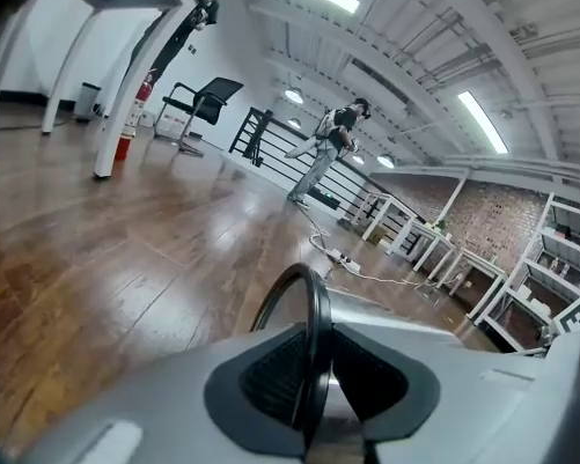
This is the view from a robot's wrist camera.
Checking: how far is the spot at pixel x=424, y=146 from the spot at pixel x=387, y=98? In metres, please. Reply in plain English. The real-world distance between the spot at pixel x=424, y=146 and the spot at pixel x=387, y=98 is approximately 2.098 metres.
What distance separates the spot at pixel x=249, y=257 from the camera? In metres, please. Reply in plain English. Measured from the camera, the spot at pixel x=249, y=257 is 0.584 metres away.
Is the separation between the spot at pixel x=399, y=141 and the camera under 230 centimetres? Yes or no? no
